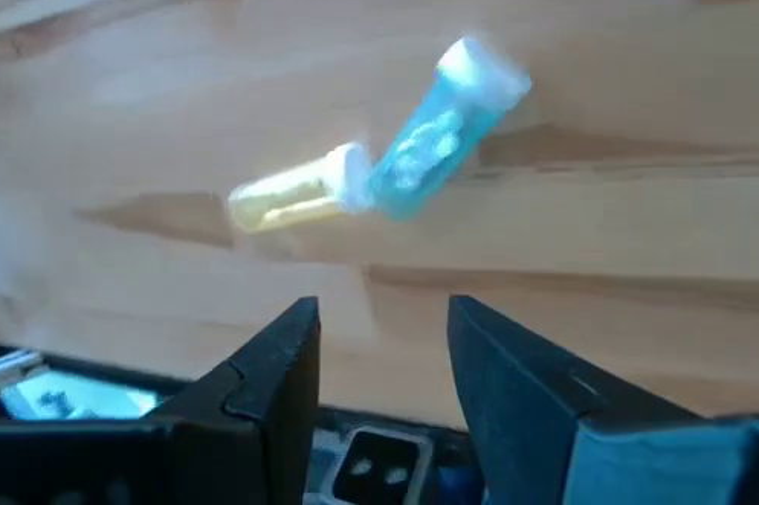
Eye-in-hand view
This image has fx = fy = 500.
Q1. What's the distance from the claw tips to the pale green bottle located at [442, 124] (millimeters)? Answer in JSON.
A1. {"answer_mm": 83}

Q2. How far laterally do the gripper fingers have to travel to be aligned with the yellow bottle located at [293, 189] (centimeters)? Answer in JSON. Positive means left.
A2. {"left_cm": 3.3}

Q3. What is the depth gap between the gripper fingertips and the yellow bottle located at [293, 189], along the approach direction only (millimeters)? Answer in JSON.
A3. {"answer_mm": 114}

